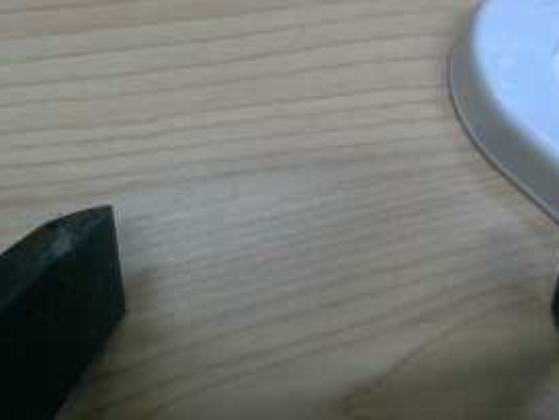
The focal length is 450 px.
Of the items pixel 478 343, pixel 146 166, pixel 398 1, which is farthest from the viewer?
pixel 398 1

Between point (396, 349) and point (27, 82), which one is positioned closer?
point (396, 349)

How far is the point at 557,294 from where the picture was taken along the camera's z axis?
3.52 inches

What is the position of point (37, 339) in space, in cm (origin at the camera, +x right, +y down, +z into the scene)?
(-3.5, 1.9, 6.5)

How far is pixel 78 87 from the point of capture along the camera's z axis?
0.413 ft

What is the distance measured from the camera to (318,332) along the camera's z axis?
9.6 centimetres

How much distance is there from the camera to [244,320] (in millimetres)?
98

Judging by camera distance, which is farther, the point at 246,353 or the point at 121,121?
the point at 121,121

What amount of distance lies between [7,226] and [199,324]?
0.054 metres

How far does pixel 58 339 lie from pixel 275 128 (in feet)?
0.236

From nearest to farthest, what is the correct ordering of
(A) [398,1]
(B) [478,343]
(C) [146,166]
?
(B) [478,343] < (C) [146,166] < (A) [398,1]

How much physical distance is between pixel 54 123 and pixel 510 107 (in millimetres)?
116

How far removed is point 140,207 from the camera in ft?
0.360

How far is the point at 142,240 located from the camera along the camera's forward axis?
10.6cm

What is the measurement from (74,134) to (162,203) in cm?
3.3

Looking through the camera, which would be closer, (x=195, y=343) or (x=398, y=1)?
(x=195, y=343)

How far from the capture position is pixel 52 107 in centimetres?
12.3

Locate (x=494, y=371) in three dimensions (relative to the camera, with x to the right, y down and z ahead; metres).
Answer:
(0.045, 0.034, 0.091)

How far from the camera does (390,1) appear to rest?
13.6cm

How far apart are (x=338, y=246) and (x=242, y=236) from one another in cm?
2.3

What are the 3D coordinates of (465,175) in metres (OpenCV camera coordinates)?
(0.047, -0.009, 0.111)

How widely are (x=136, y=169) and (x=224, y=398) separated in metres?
0.060

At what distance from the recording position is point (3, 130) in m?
0.120
